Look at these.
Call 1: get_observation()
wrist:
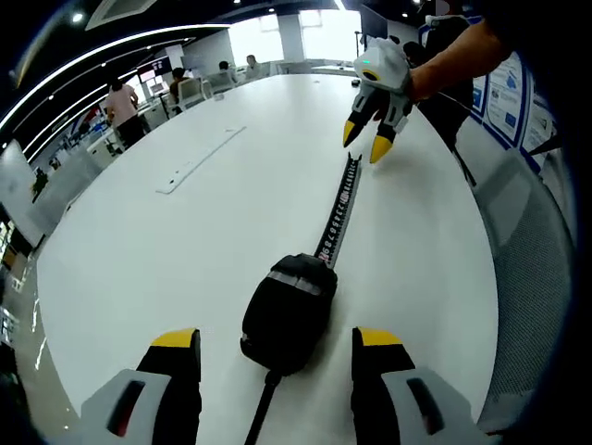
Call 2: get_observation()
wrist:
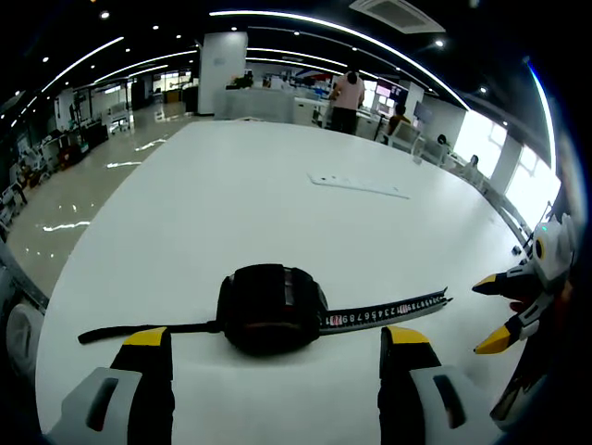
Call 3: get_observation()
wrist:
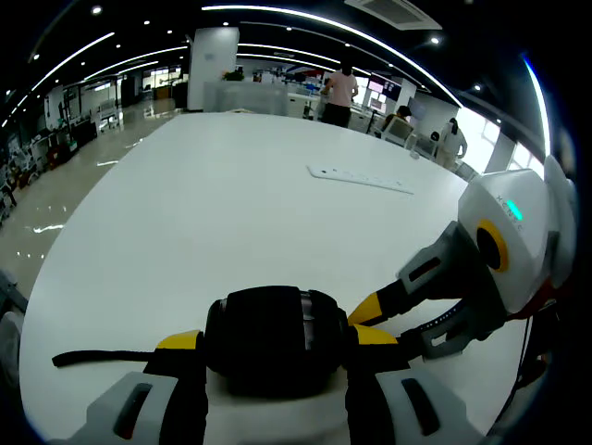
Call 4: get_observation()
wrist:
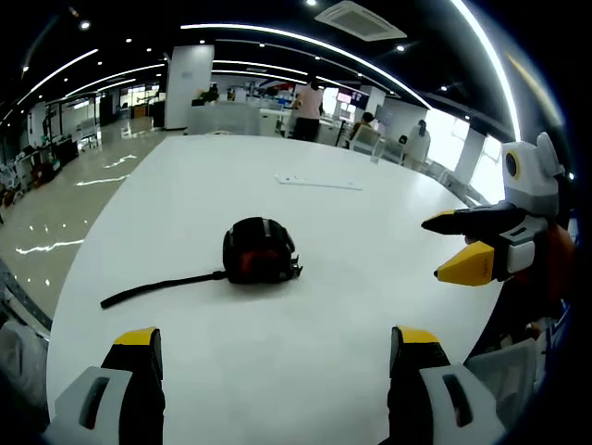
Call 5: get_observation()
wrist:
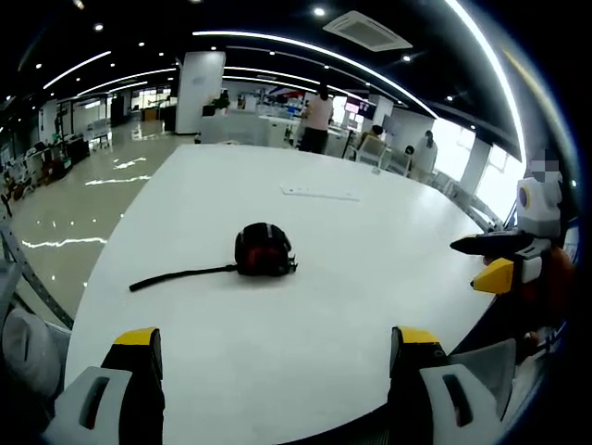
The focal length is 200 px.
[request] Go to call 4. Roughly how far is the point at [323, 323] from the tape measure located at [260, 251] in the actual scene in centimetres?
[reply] Best guess: 11.9 centimetres.
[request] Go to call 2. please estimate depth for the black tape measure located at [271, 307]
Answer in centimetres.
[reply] I'd say 12.2 centimetres.
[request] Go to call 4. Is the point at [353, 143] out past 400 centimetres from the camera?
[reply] no
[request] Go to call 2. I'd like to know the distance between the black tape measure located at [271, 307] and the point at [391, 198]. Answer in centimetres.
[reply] Estimated: 44.2 centimetres.
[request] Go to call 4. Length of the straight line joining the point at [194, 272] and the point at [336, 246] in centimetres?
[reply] Roughly 24.3 centimetres in a straight line.
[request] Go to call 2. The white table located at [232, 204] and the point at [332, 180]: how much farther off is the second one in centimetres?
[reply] Roughly 11.7 centimetres.
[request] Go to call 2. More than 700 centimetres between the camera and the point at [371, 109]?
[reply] no
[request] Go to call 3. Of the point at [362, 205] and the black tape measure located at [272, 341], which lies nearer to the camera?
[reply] The black tape measure located at [272, 341] is nearer.
